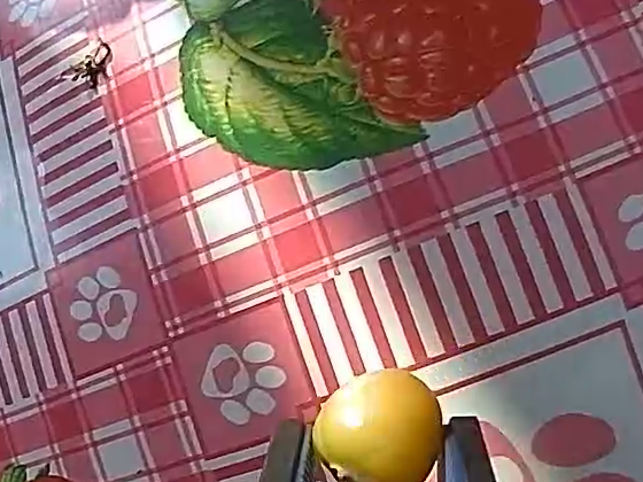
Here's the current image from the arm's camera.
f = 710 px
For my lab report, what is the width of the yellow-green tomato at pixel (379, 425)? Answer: 0.021 m.
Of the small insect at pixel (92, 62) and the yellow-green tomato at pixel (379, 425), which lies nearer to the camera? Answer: The yellow-green tomato.
